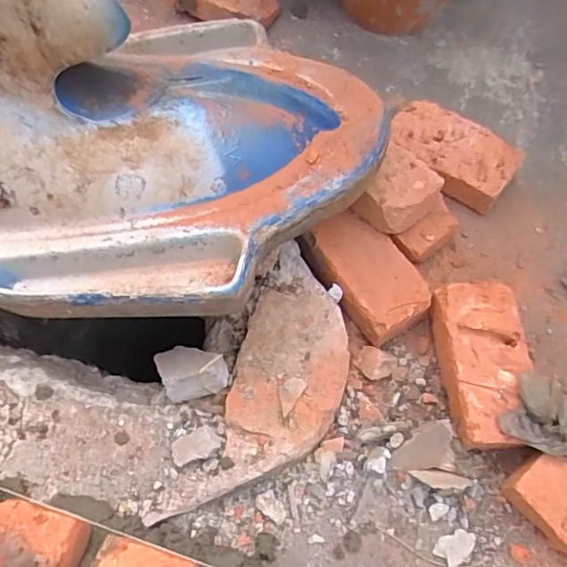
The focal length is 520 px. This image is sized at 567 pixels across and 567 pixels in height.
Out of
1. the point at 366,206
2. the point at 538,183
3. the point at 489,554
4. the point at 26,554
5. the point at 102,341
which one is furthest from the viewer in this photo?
the point at 102,341

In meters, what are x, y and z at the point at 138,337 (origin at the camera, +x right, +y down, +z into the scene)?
(-0.214, 0.080, 0.762)

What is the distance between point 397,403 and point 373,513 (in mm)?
109

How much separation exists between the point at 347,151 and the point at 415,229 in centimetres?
13.9

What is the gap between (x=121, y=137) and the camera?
460 millimetres

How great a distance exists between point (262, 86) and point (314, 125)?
0.06 metres

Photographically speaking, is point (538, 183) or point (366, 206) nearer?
point (366, 206)

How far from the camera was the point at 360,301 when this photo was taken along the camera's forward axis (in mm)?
530

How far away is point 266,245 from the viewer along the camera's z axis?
18.47 inches

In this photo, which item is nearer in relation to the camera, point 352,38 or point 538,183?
point 538,183

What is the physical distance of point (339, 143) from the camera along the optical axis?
0.50 meters

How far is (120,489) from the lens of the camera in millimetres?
486

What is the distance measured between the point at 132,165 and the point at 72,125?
0.06m

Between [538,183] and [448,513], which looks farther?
[538,183]

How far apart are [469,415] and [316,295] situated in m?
0.18

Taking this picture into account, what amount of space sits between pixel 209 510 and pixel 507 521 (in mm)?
277

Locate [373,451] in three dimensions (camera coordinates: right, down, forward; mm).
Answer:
(85, 160, 492)

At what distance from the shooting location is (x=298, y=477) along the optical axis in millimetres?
490

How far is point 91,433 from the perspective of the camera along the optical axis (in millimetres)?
506

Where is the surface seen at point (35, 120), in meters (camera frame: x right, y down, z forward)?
(-0.215, -0.141, 0.448)

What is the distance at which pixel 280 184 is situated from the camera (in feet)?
1.57

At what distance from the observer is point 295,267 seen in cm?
54.7

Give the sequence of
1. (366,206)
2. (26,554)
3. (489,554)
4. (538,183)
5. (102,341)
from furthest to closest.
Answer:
(102,341), (538,183), (366,206), (489,554), (26,554)
